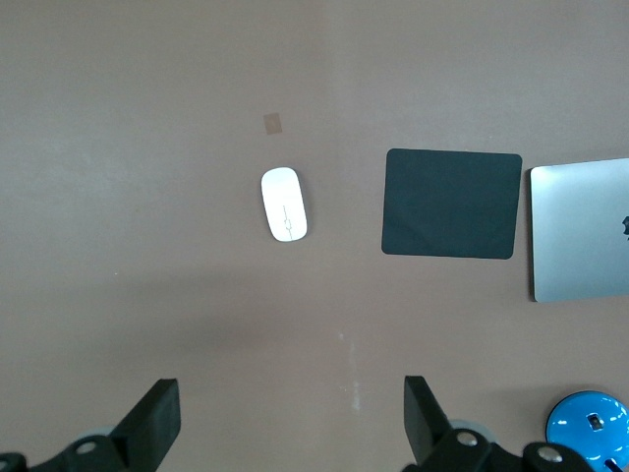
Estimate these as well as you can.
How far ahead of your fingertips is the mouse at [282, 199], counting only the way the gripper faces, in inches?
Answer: 16.6 in
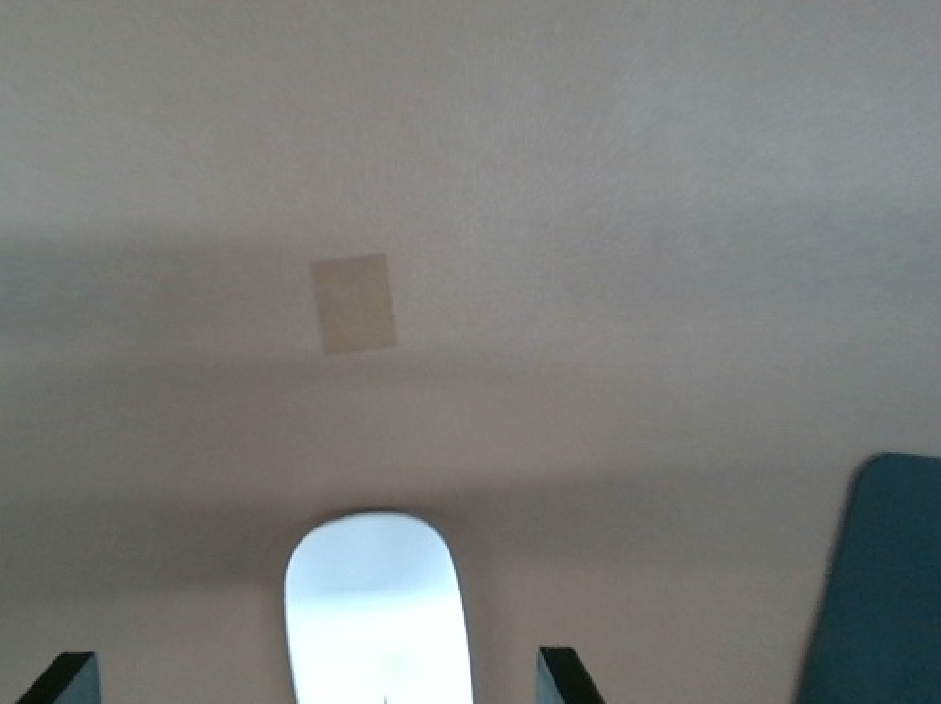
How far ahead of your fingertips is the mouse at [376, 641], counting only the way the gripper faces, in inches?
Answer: 3.1 in
